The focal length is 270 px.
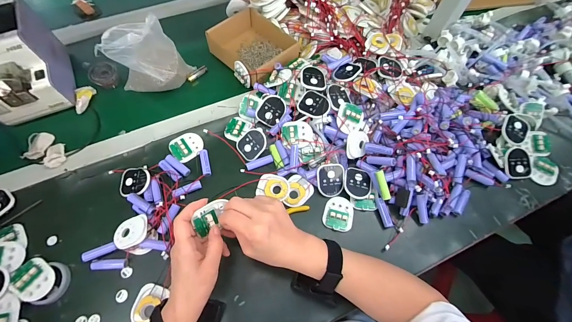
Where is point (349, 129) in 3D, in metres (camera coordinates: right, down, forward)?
(0.115, -0.057, 0.496)

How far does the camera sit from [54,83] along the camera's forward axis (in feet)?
1.641

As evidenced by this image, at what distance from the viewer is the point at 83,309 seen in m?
0.401

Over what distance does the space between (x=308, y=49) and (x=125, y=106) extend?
0.427m

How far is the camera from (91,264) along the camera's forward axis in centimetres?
41.4

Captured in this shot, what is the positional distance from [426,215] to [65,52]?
2.584 feet

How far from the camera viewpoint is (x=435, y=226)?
18.57 inches

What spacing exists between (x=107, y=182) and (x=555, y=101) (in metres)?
0.854

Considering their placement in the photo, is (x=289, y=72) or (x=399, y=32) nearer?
(x=289, y=72)

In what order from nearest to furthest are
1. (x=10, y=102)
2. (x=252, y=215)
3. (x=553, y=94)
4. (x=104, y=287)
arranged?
(x=252, y=215) < (x=104, y=287) < (x=10, y=102) < (x=553, y=94)

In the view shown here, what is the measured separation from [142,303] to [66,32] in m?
0.590

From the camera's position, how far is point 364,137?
0.498 metres

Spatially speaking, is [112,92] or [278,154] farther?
[112,92]

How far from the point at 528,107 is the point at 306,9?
1.580ft

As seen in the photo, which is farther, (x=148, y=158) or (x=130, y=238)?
(x=148, y=158)

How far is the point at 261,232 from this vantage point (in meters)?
0.322

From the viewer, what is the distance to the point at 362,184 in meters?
0.477

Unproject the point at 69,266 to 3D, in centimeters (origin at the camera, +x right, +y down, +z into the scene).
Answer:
(-33.6, 16.3, 42.3)

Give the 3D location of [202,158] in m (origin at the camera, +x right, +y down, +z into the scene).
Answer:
(-0.151, -0.004, 0.496)

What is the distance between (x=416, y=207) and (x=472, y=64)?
369mm

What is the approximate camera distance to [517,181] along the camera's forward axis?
0.491 m

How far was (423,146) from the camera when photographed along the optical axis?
1.525ft

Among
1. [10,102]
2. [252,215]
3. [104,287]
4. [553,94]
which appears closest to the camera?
[252,215]
